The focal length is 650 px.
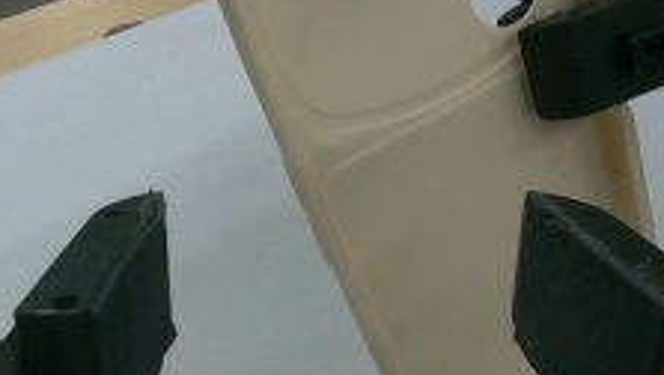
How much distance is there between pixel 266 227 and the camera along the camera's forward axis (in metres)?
0.317

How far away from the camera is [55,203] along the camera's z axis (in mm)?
308

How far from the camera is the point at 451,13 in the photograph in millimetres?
147

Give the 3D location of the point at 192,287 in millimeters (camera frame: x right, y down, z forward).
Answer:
(-62, 44, 283)

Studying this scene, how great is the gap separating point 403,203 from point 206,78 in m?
0.274

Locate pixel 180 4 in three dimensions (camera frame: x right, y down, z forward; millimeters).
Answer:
(-120, -144, 504)

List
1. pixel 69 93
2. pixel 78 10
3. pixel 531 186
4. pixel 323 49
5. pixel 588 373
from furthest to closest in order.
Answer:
pixel 78 10, pixel 69 93, pixel 531 186, pixel 323 49, pixel 588 373

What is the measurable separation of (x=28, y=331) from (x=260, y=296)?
22.3 centimetres

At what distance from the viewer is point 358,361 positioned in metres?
0.267

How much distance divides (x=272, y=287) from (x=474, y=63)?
0.167 metres

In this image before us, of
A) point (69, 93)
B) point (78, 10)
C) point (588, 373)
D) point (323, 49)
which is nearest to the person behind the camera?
point (588, 373)

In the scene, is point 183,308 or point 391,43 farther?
point 183,308

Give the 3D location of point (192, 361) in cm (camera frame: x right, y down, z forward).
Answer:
(-5.6, 7.0, 25.6)

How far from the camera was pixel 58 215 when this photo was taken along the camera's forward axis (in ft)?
0.996

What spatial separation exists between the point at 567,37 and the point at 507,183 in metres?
0.037

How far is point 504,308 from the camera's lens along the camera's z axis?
0.565ft

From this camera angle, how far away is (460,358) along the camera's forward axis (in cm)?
17.2

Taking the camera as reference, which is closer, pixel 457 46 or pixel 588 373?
pixel 588 373

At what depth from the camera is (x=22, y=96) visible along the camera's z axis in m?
0.366

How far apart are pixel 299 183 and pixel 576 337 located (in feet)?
0.234

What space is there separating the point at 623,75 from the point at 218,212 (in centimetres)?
21.3

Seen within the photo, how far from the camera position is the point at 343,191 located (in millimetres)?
148

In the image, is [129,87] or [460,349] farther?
[129,87]
